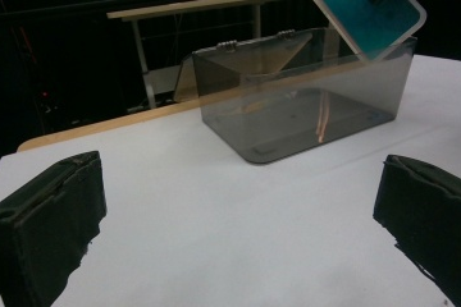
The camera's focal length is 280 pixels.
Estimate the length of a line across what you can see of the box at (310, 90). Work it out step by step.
Actual size ~ 25.7 cm
Edges: (202, 111), (407, 72)
Size in pixels = sqrt((407 - 202)**2 + (111 - 72)**2) = 209 px
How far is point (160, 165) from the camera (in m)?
0.325
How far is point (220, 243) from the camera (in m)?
0.217
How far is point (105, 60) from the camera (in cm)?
156.9
